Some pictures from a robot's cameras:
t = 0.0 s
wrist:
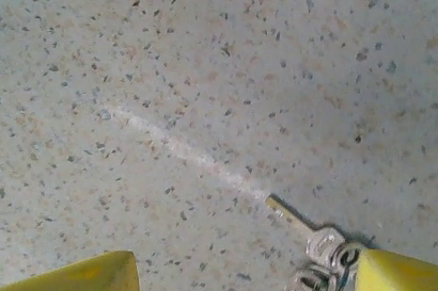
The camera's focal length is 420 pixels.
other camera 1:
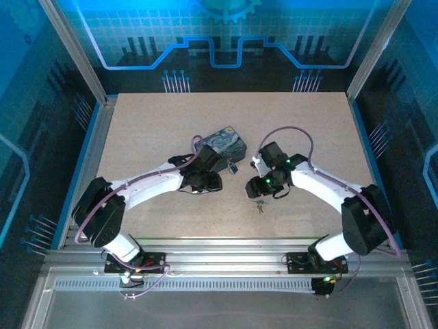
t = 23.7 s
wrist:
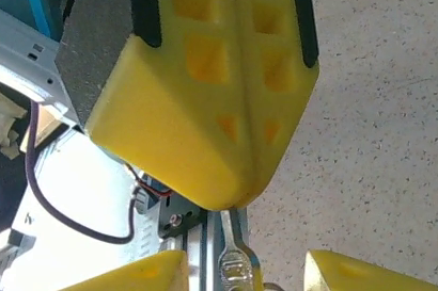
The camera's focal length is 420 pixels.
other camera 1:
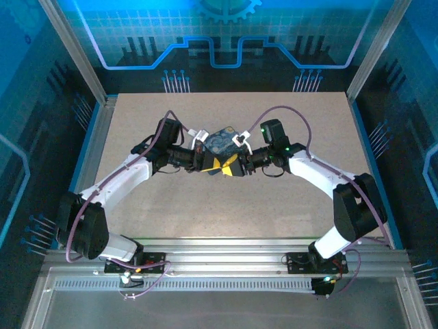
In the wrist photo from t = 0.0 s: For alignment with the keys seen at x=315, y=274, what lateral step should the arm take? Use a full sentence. For the fingers to line up with the keys seen at x=315, y=274, the hand should shift 26 millimeters to the right.
